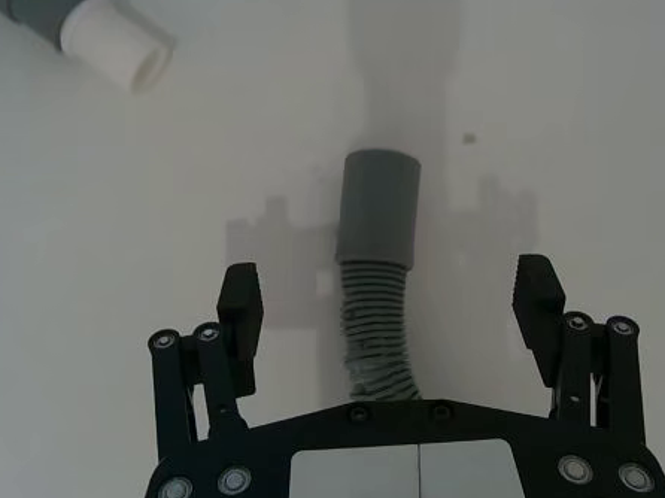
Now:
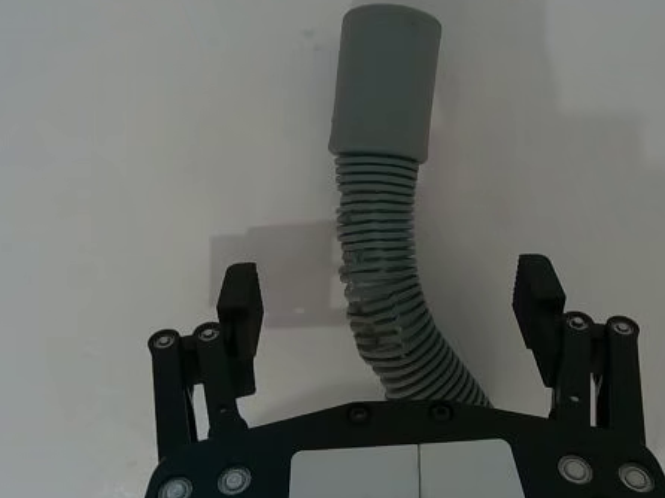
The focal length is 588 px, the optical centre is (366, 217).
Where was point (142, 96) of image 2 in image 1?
[179, 215]
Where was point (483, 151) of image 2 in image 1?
[453, 261]
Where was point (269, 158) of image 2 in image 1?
[282, 267]
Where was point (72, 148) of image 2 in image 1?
[115, 257]
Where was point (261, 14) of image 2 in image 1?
[279, 153]
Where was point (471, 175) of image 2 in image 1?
[445, 280]
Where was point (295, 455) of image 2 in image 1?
on the gripper
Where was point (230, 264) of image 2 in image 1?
on the gripper
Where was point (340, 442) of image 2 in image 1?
on the gripper
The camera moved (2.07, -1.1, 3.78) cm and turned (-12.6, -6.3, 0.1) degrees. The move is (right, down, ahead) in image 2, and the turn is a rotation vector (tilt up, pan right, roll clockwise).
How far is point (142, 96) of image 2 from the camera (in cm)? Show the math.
Match in image 1: (179, 215)
Lens distortion: small
Without the rotation = (179, 215) rotated by (12.6, 6.3, -0.1) degrees = (244, 86)
Parallax in x = 244 - 142 = 102 px
Pixels from centre = 244 - 366 = -122 px
Depth = (focal length * move right - pixels from centre * move ahead) / parallax = (588 * 2.07 - (-122) * 3.78) / 102 = (1217.16 - (-461.16)) / 102 = 1678.32 / 102 = 16.5 cm
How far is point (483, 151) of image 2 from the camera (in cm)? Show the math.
Match in image 1: (453, 261)
Lens distortion: small
Without the rotation = (453, 261) rotated by (12.6, 6.3, -0.1) degrees = (522, 130)
Parallax in x = 522 - 483 = 39 px
Pixels from centre = 522 - 366 = 156 px
Depth = (focal length * move right - pixels from centre * move ahead) / parallax = (588 * 2.07 - 156 * 3.78) / 39 = (1217.16 - 589.68) / 39 = 627.48 / 39 = 16.1 cm
